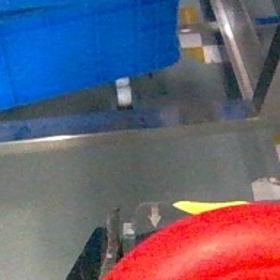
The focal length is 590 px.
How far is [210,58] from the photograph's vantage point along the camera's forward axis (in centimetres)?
127.1

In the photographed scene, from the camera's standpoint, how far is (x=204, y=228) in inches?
2.45

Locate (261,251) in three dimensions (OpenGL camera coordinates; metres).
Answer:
(0.012, -0.011, -0.060)

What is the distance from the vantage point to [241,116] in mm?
896

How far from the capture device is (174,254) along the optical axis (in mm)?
62

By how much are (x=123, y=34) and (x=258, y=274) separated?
82.9cm

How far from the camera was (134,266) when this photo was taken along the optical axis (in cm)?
6.3

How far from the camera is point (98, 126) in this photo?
2.933 feet

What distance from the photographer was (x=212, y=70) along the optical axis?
125.5 centimetres

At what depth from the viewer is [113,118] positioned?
2.957ft

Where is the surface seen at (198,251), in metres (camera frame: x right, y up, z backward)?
(0.006, -0.012, -0.061)

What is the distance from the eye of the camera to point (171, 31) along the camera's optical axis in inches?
35.36

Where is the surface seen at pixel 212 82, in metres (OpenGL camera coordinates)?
(0.152, 0.123, -1.239)
